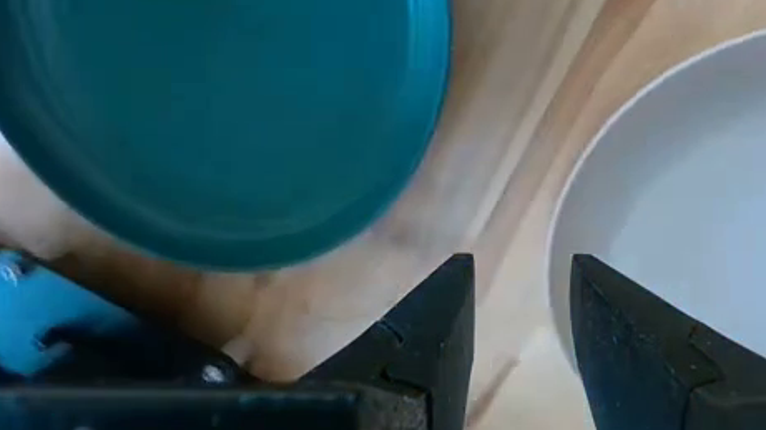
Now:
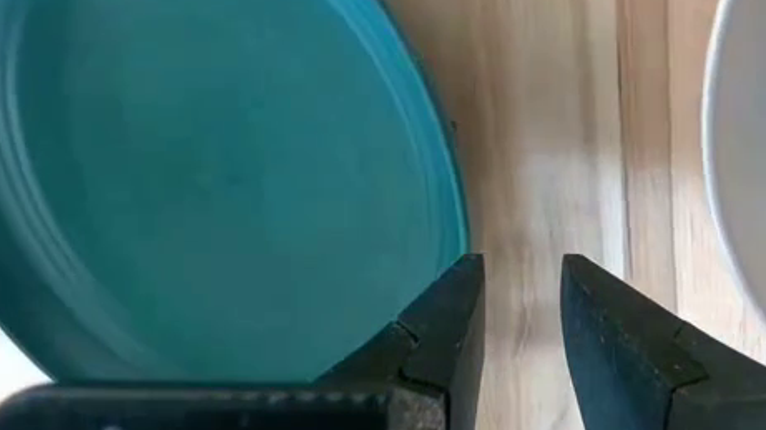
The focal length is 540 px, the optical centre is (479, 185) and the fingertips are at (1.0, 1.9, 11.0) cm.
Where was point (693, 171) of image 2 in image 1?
[558, 179]
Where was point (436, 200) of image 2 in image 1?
[411, 119]
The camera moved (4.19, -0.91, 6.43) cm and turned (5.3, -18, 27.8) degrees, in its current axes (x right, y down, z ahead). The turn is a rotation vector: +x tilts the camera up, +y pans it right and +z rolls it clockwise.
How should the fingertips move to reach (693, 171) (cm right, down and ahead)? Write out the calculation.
In image 1: (558, 179)
Lens distortion: small
With the camera's turn undone = (558, 179) rotated by (-5.3, 18, -27.8) degrees = (738, 146)
Disparity in x = 738 − 693 = 45 px
Pixels from centre = 738 − 479 = 259 px
Depth = (focal length × move right − pixels from centre × move ahead) ÷ disparity = (540 × 4.19 − 259 × 6.43) ÷ 45 = (2262.6 − 1665.37) ÷ 45 = 597.23 ÷ 45 = 13.3 cm
Right of the camera = (x − centre x) × depth ÷ focal length = (693 − 479) × 13.3 ÷ 540 = 5.3 cm
Down from the camera = (y − centre y) × depth ÷ focal length = (171 − 185) × 13.3 ÷ 540 = -0.3 cm
From the fingertips = (right, down, depth) − fingertips = (5.3, -0.3, 13.3) − (1.0, 1.9, 11.0) = (4.3, -2.2, 2.3) cm
Between the fingers? no
